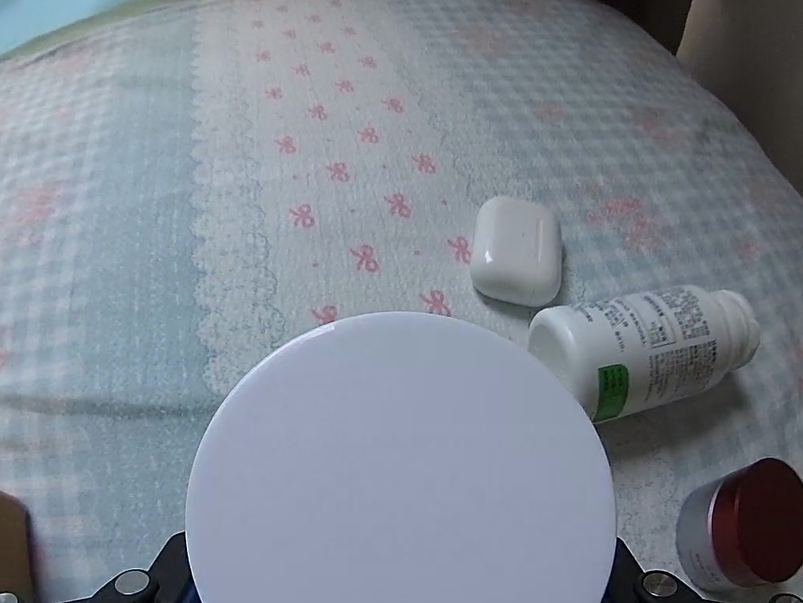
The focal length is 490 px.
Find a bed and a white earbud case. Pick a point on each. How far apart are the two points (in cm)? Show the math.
Bed: pixel (84, 214), depth ~ 22.2 cm
White earbud case: pixel (516, 249), depth ~ 21.4 cm
Gap in the image plane ~ 23.3 cm
Depth gap = 22.2 - 21.4 = 0.8 cm
Distance = sqrt(gap in the image plane**2 + depth gap**2) = sqrt(23.3**2 + 0.8**2) = 23.3 cm
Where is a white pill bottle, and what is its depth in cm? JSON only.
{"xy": [650, 351], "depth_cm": 16.3}
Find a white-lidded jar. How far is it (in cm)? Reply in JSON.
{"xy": [402, 520], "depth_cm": 7.1}
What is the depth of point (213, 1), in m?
0.34
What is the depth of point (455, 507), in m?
0.07
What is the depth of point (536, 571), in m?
0.07
